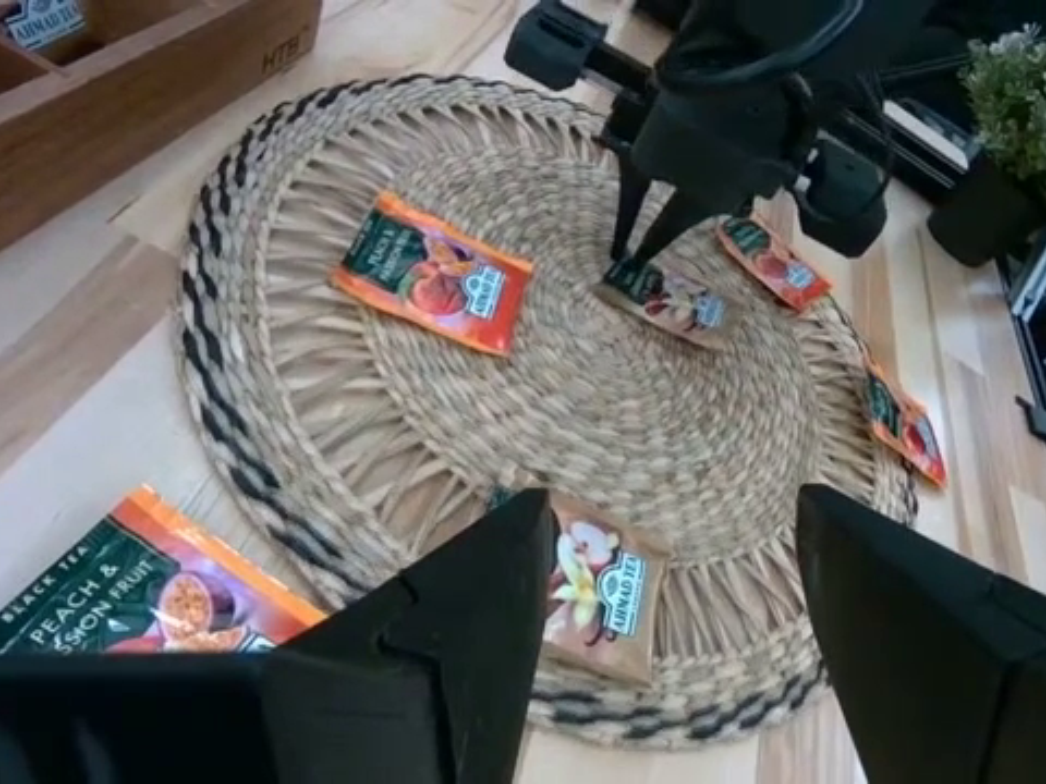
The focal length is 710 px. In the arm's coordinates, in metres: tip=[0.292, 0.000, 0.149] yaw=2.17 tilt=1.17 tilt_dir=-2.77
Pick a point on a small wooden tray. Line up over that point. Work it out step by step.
Small wooden tray: pixel (31, 127)
Spot straight below the gripper: (407, 776)
Gap right in the image ≈ -0.168 m
Gap up in the image ≈ 0.152 m
Image right, in the arm's axes = (cos(yaw), sin(yaw)) = (cos(2.17), sin(2.17)) = (-0.564, 0.826)
Image up, in the arm's axes = (-sin(yaw), cos(yaw)) = (-0.826, -0.564)
Move = gap right * image right + gap up * image up = -0.168 * (-0.564, 0.826) + 0.152 * (-0.826, -0.564) = (-0.031, -0.224) m
Goal = tip + move = (0.292, 0.000) + (-0.031, -0.224) = (0.261, -0.224) m
Length of the move = sqrt((-0.031)^2 + (-0.224)^2) = 0.226 m
Lined up already (within 0.02 m)? 0.226 >= 0.02, so no
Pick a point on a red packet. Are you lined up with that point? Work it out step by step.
Red packet: pixel (903, 427)
Spot straight below the gripper: (407, 776)
Gap right in the image ≈ 0.246 m
Gap up in the image ≈ 0.216 m
Image right, in the arm's axes = (cos(yaw), sin(yaw)) = (cos(2.17), sin(2.17)) = (-0.564, 0.826)
Image up, in the arm's axes = (-sin(yaw), cos(yaw)) = (-0.826, -0.564)
Move = gap right * image right + gap up * image up = 0.246 * (-0.564, 0.826) + 0.216 * (-0.826, -0.564) = (-0.317, 0.081) m
Goal = tip + move = (0.292, 0.000) + (-0.317, 0.081) = (-0.025, 0.081) m
Length of the move = sqrt((-0.317)^2 + 0.081^2) = 0.327 m
Lined up (within 0.02 m)? 0.327 >= 0.02, so no
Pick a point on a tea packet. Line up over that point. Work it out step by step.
Tea packet: pixel (423, 273)
Spot straight below the gripper: (407, 776)
Gap right in the image ≈ -0.039 m, after correcting for the viewing angle (in raw pixels, the point is right of the landing spot)
Gap up in the image ≈ 0.190 m
Image right, in the arm's axes = (cos(yaw), sin(yaw)) = (cos(2.17), sin(2.17)) = (-0.564, 0.826)
Image up, in the arm's axes = (-sin(yaw), cos(yaw)) = (-0.826, -0.564)
Move = gap right * image right + gap up * image up = -0.039 * (-0.564, 0.826) + 0.190 * (-0.826, -0.564) = (-0.135, -0.139) m
Goal = tip + move = (0.292, 0.000) + (-0.135, -0.139) = (0.157, -0.139) m
Length of the move = sqrt((-0.135)^2 + (-0.139)^2) = 0.194 m
Lined up already (within 0.02 m)? 0.194 >= 0.02, so no
